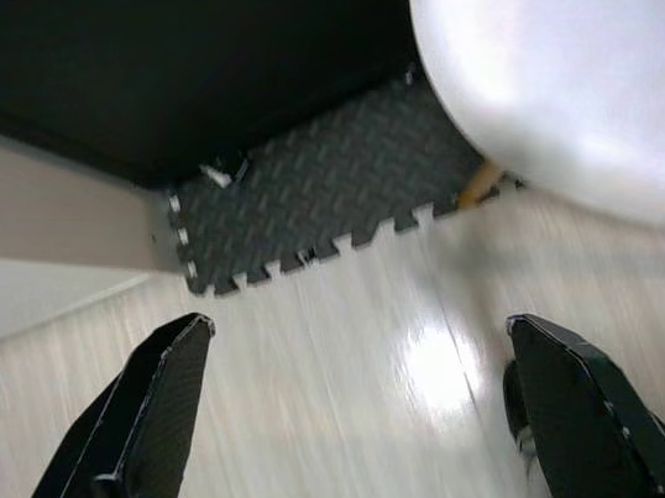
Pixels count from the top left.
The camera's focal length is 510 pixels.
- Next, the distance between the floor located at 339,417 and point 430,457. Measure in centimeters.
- Somewhere around 12.8 centimeters.
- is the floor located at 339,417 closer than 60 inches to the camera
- yes
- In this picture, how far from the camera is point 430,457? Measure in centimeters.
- Estimated at 62.5 centimeters.
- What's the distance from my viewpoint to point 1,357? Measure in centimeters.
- Its depth is about 77.8 centimeters.
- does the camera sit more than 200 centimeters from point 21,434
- no
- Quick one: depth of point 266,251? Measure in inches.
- It's 26.9 inches away.
